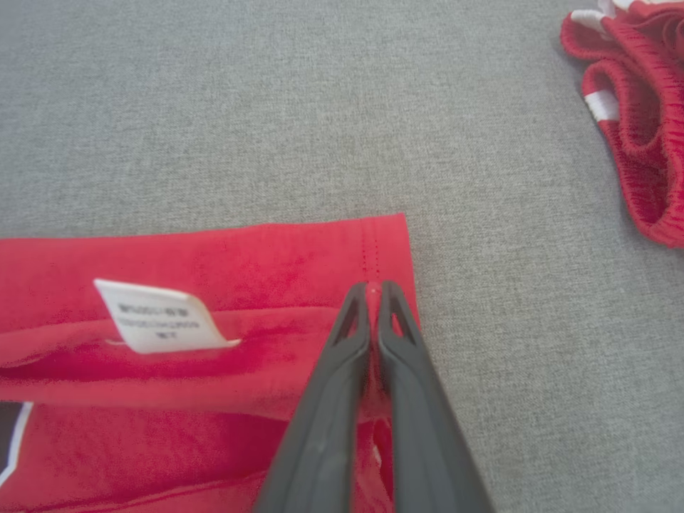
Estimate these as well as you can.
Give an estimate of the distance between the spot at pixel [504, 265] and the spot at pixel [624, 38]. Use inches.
Roughly 4.7 inches
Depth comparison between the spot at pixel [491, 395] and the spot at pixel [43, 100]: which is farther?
The spot at pixel [43, 100]
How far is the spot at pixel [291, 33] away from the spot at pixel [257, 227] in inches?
Roughly 4.9 inches
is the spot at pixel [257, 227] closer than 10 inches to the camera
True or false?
True
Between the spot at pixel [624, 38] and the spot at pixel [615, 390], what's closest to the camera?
The spot at pixel [615, 390]
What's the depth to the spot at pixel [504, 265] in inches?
Roughly 5.5 inches
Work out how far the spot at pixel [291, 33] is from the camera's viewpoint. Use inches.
Roughly 7.9 inches
